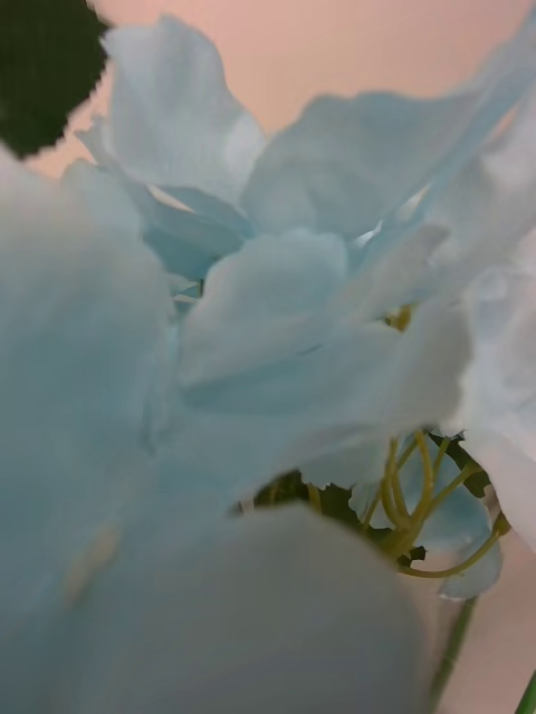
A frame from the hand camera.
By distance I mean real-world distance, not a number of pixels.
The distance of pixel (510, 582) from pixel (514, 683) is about 2.3 inches.
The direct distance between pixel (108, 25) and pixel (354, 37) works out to 3.5 inches.
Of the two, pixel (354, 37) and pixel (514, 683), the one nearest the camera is pixel (354, 37).
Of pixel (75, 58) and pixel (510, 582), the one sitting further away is pixel (510, 582).
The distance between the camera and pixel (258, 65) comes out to 6.3 inches.
